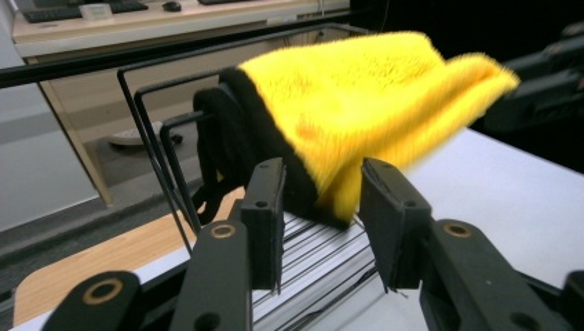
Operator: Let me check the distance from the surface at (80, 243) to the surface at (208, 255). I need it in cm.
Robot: around 145.3 centimeters
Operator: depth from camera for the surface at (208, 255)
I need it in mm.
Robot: around 63 millimeters
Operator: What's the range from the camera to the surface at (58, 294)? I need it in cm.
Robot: around 37.4 centimeters
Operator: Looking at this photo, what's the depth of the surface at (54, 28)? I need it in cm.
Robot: around 101.8 centimeters
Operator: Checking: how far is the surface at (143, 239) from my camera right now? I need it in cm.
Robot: around 44.0 centimeters
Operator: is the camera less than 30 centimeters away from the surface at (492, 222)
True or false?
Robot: false
